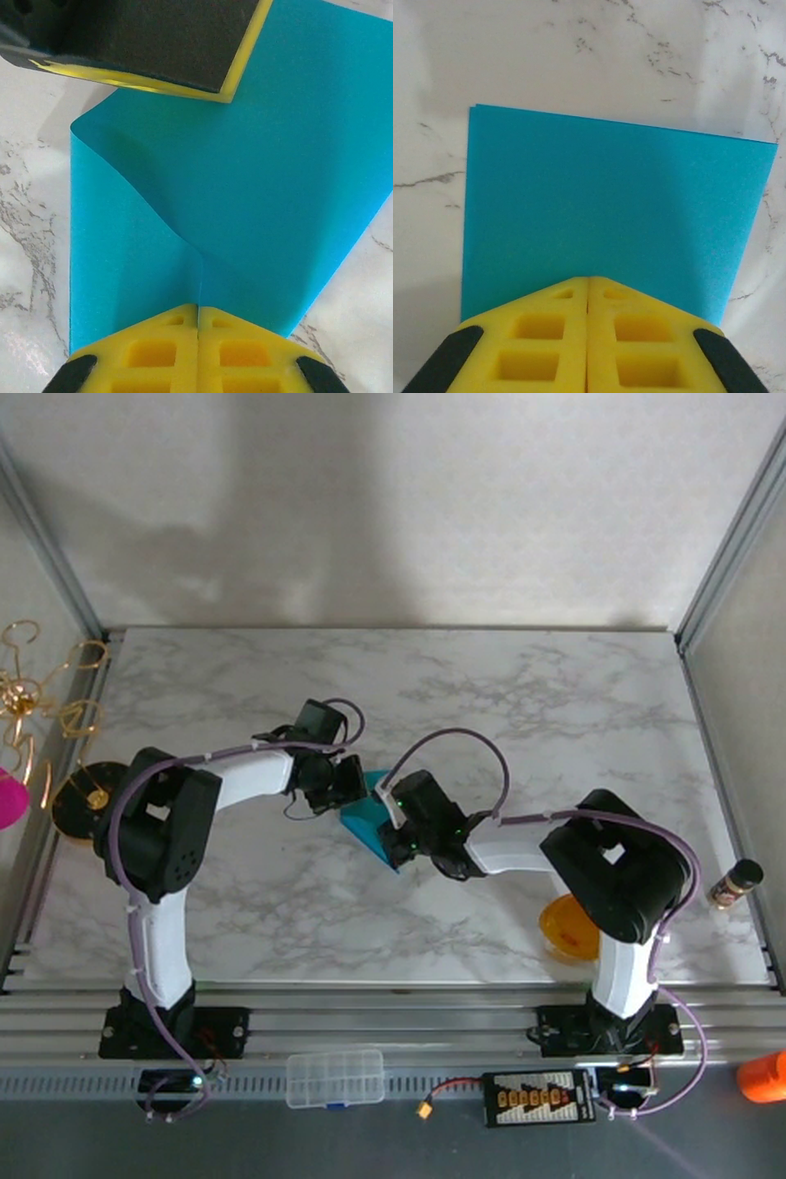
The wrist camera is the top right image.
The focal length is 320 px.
Straight-line range from the fingertips to the sheet near [619, 212]: 1.1in.
